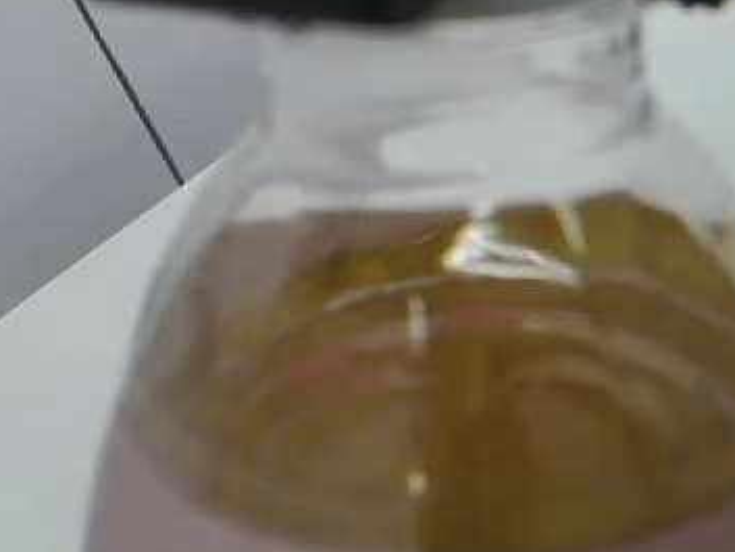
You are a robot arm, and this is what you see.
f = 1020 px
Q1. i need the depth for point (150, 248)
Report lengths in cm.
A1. 50.1 centimetres

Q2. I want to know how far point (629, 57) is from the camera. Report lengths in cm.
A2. 48.4 centimetres

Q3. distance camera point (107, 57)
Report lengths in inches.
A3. 25.3 inches

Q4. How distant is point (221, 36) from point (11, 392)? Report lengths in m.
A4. 0.332 metres

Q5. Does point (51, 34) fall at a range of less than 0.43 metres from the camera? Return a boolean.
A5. false

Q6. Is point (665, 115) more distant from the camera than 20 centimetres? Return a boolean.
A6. true

